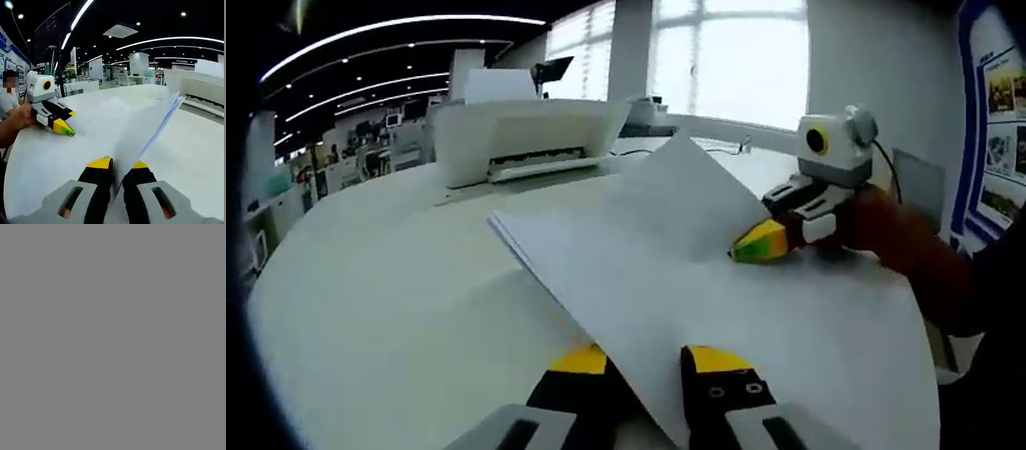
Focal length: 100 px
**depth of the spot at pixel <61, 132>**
188 millimeters.

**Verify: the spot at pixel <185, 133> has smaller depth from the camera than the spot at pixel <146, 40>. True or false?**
True.

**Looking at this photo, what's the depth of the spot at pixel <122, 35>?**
2813 millimeters.

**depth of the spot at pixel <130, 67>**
5216 millimeters.

